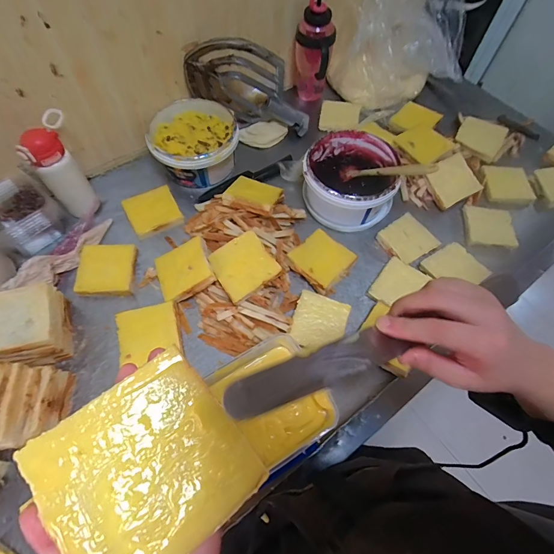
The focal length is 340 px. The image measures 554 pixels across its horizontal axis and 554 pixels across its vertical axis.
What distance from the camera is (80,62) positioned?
2.074 feet

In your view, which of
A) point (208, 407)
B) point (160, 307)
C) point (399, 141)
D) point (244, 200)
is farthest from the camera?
point (399, 141)

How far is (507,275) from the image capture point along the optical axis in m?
0.781

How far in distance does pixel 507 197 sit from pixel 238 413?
0.887 m

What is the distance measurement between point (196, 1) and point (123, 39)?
0.176m

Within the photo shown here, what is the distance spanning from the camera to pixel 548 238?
2.771 feet

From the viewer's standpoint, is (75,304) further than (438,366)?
Yes

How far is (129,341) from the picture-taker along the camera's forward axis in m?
0.618

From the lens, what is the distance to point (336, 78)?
3.207ft

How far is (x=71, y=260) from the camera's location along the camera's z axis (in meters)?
0.697

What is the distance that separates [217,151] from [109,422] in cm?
64.3

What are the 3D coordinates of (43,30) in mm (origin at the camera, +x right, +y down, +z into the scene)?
(-398, -419, 571)

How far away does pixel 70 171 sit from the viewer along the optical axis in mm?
678

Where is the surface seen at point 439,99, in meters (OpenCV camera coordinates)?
(0.483, -0.527, 0.996)

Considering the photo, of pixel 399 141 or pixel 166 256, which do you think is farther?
pixel 399 141

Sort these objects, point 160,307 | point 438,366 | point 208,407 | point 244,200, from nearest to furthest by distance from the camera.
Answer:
point 208,407
point 438,366
point 160,307
point 244,200

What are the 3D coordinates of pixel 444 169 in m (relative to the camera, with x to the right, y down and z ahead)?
(0.409, -0.264, 0.821)

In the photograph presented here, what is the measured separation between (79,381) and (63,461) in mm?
495

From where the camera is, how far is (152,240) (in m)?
0.752

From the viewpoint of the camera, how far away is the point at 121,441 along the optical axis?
0.204 meters

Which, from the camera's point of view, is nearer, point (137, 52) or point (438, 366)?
point (438, 366)

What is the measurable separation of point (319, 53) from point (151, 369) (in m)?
0.893

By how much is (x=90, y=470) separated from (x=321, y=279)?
21.27 inches
